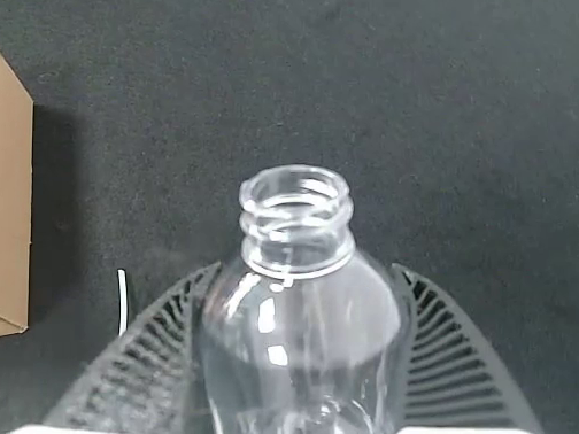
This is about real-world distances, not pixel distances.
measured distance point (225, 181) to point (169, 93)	79 millimeters.
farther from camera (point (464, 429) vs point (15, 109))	Point (15, 109).
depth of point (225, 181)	318 millimeters.
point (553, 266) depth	287 millimeters.
